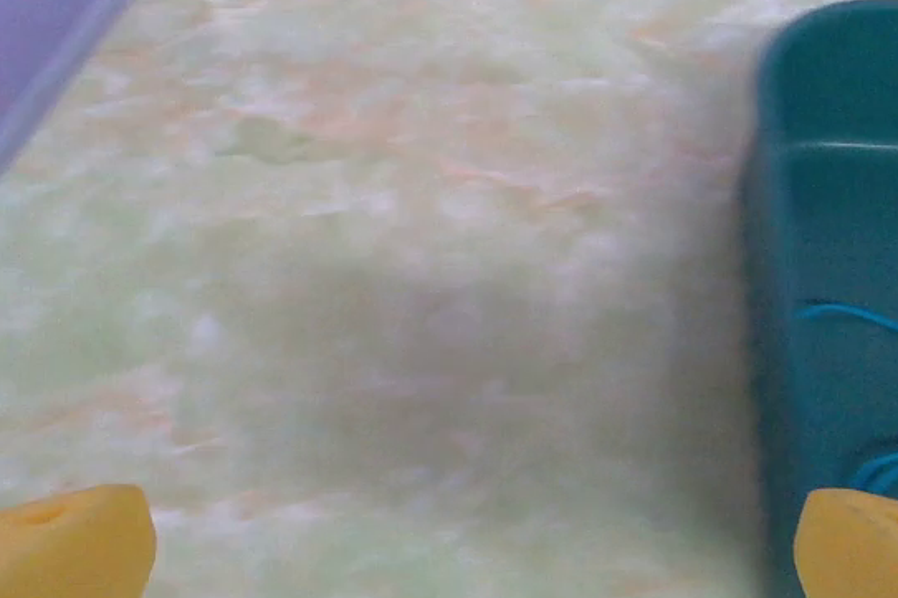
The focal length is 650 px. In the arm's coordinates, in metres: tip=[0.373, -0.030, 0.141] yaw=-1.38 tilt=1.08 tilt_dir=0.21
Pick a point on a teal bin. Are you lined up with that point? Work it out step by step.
Teal bin: at (869, 179)
Where the gripper would land, going straight down: (489, 594)
Error right in the image ≈ 0.156 m
Error up in the image ≈ 0.153 m
Image right, in the arm's axes = (cos(yaw), sin(yaw)) = (cos(-1.38), sin(-1.38)) = (0.190, -0.982)
Image up, in the arm's axes = (-sin(yaw), cos(yaw)) = (0.982, 0.190)
Move = error right * image right + error up * image up = 0.156 * (0.190, -0.982) + 0.153 * (0.982, 0.190) = (0.180, -0.124) m
Target = tip + move = (0.373, -0.030) + (0.180, -0.124) = (0.553, -0.154) m
Distance to move = sqrt(0.180^2 + (-0.124)^2) = 0.219 m
Lined up (within 0.02 m)? 0.219 >= 0.02, so no
